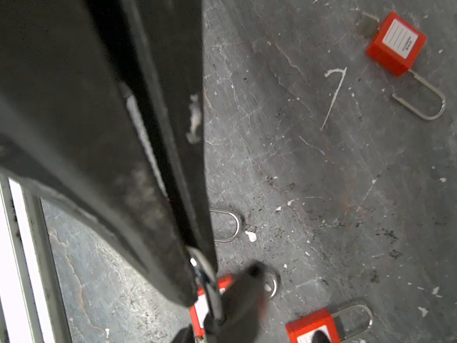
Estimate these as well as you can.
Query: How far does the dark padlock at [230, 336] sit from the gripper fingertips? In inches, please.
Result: 0.3 inches
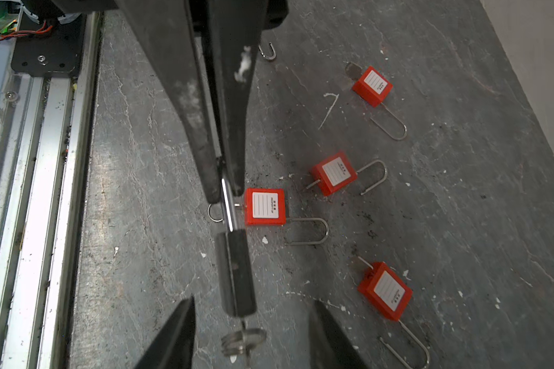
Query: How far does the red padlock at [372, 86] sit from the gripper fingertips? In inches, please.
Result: 14.9 inches
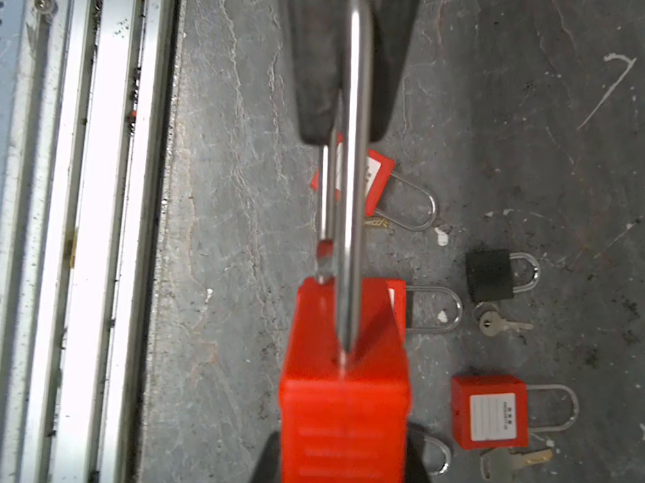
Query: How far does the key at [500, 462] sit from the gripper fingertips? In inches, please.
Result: 10.3 inches
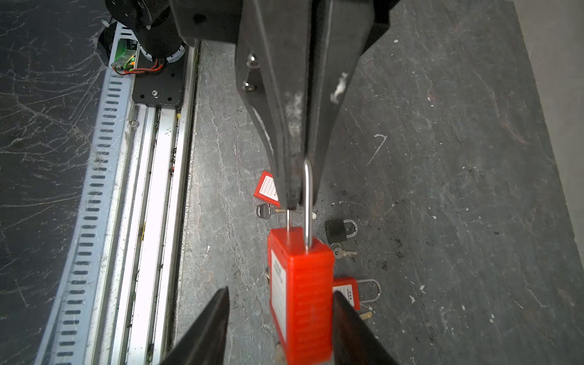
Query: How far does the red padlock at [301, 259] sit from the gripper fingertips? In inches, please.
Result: 1.0 inches
